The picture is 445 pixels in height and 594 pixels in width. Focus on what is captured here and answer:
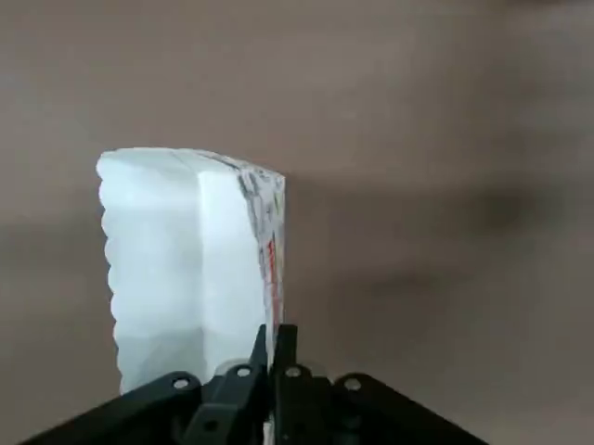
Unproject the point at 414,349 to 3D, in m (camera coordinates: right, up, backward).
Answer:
(0.078, -0.082, -0.242)

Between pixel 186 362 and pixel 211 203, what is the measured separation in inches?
3.26

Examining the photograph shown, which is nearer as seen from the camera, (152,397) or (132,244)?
(152,397)

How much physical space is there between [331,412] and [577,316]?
0.256 m

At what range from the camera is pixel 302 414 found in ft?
0.269

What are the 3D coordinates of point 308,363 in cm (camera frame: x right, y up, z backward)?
(0.6, -8.7, -23.0)

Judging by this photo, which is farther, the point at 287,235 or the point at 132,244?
the point at 287,235

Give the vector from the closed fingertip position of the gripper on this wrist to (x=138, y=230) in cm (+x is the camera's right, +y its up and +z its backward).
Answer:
(-7.0, 4.9, -2.0)

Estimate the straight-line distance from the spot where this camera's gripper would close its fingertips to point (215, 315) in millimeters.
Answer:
44

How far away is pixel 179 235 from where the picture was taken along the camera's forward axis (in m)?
0.178

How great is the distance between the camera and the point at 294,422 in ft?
0.260

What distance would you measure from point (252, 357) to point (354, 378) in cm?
3.6

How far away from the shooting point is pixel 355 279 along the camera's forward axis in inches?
9.03

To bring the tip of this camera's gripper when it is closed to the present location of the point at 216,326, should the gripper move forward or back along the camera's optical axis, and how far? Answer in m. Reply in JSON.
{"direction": "forward", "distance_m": 0.029}

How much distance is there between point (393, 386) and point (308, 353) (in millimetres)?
66

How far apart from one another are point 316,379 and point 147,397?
48mm

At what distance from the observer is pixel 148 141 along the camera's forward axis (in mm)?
194

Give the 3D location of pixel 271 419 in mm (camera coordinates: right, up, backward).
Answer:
(-9, -61, -114)

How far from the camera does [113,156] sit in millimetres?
172

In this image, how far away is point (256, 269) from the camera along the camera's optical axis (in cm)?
18.5

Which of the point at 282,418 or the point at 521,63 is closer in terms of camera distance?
the point at 282,418

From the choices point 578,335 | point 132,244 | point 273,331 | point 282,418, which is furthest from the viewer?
point 578,335

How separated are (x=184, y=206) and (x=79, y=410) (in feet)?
0.460

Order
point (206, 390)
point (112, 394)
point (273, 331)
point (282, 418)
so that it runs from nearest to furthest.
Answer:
point (282, 418)
point (206, 390)
point (273, 331)
point (112, 394)

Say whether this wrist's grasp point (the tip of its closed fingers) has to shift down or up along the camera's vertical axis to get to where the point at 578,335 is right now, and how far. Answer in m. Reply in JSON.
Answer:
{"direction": "down", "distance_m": 0.027}

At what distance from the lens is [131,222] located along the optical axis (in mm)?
175

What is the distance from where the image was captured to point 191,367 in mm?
184
